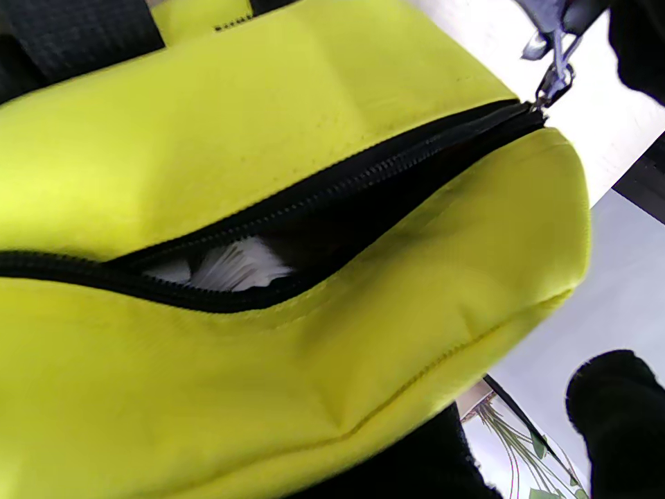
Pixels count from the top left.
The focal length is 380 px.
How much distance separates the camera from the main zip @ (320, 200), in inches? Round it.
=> About 3 inches
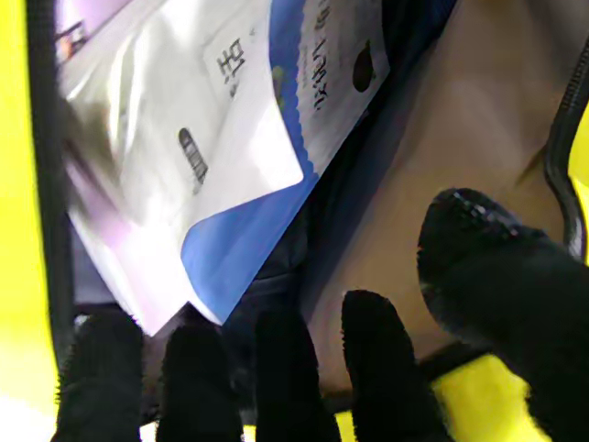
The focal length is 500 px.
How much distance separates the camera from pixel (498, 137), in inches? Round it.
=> About 8 inches
